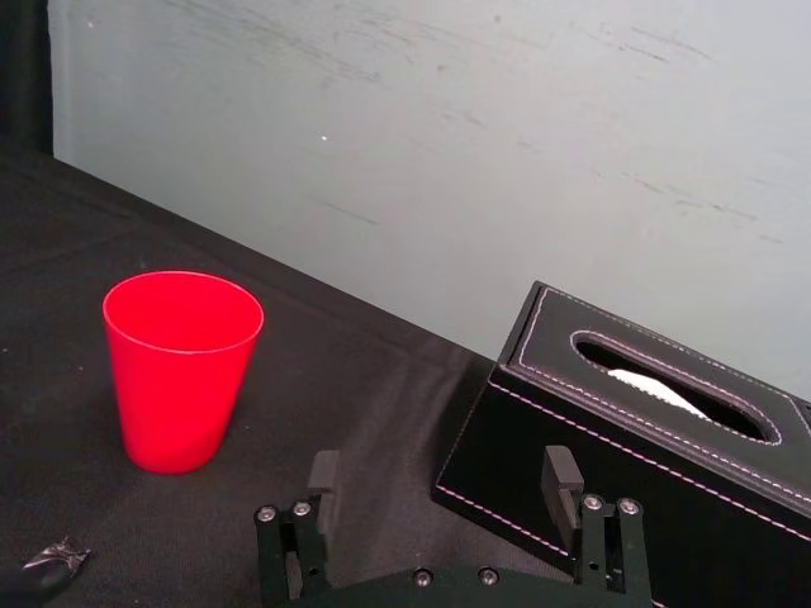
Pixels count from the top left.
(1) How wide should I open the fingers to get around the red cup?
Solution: 5.8 cm
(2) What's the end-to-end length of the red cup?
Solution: 9.4 cm
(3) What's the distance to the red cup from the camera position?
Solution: 19.5 cm
